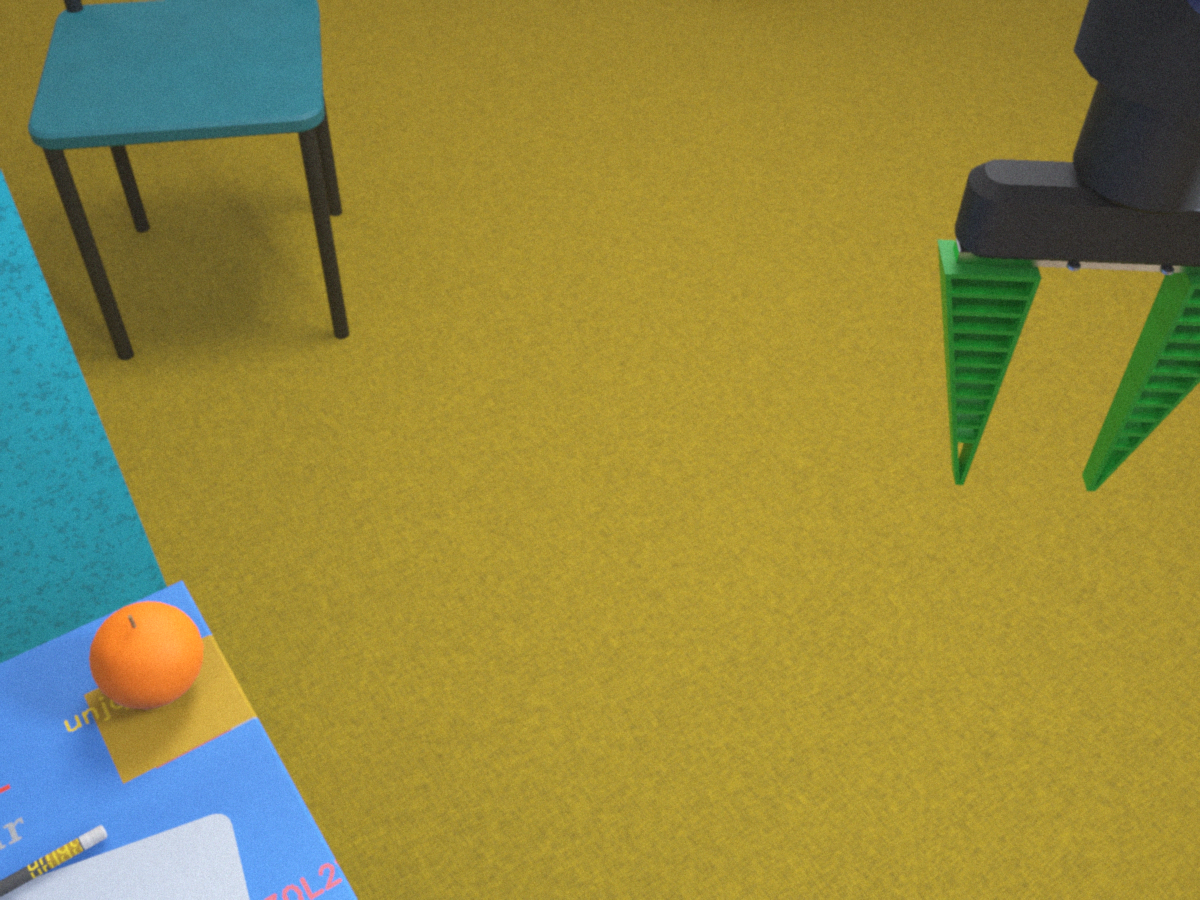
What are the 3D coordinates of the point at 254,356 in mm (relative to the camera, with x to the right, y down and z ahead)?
(-619, -168, 2129)

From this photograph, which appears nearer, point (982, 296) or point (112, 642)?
point (982, 296)

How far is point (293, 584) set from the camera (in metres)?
1.788

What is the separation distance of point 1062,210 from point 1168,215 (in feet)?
0.121

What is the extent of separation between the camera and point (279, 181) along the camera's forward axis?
2500 mm

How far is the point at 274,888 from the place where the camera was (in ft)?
2.079

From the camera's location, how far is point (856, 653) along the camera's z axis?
5.676ft

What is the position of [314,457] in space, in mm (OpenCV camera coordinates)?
(-472, 12, 1965)

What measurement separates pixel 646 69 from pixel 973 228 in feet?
8.421

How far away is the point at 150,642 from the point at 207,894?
141 millimetres

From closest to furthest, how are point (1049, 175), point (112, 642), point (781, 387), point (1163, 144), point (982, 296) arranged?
point (1163, 144) → point (1049, 175) → point (982, 296) → point (112, 642) → point (781, 387)

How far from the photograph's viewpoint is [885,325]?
2234mm

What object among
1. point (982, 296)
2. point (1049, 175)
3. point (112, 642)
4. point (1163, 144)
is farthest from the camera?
point (112, 642)

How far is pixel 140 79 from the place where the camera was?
1.890m

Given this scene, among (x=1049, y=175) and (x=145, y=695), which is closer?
(x=1049, y=175)

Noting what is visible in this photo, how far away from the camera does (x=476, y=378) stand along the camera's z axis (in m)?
2.105

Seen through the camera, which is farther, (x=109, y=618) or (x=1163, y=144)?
(x=109, y=618)

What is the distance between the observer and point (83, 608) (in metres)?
1.080

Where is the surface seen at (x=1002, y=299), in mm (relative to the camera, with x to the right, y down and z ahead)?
(157, -59, 463)

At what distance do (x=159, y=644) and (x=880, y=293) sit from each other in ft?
6.084

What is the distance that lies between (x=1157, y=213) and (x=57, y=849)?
61.0cm

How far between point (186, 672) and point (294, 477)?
1.279 meters

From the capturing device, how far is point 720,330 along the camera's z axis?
87.06 inches
